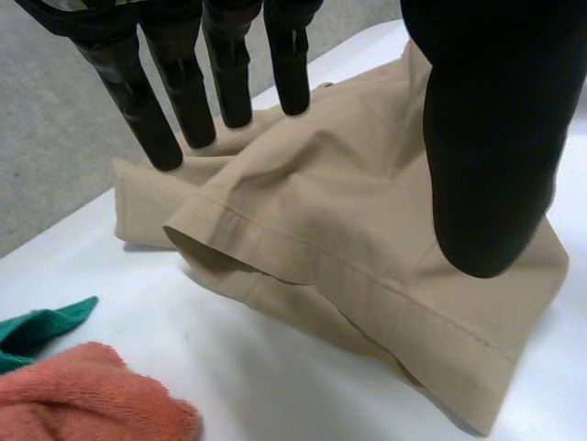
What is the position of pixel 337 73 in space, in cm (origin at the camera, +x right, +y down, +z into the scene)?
(8.5, -29.3, 69.9)

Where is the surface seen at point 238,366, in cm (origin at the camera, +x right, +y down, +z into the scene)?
(-3.4, 8.8, 22.3)

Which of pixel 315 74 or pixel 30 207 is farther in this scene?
pixel 315 74

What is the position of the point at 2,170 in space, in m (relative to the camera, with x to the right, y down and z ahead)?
(-0.476, -0.087, 0.581)

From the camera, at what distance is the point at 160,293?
31.6 cm

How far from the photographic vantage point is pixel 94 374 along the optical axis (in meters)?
0.181

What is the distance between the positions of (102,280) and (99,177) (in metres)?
0.361

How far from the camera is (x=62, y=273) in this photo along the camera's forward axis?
0.438 meters

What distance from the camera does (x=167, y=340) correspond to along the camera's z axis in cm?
26.5

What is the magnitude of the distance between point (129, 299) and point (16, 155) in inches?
17.36

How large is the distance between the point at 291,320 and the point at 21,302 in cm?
36.7

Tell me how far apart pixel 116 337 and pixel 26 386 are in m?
0.121

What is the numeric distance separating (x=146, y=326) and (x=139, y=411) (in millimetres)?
124

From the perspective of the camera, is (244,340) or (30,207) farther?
(30,207)

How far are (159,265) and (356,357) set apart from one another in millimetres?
233

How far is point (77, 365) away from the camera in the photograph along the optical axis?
0.186 m

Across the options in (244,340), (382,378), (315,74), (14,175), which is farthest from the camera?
(315,74)

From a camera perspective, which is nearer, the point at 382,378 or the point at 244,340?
the point at 382,378

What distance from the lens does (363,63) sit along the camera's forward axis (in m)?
0.688

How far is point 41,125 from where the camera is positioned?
59.7 centimetres

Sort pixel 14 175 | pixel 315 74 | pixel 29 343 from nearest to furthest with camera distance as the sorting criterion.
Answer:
1. pixel 29 343
2. pixel 14 175
3. pixel 315 74

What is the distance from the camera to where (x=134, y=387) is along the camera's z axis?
178 mm

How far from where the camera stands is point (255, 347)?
22.9cm
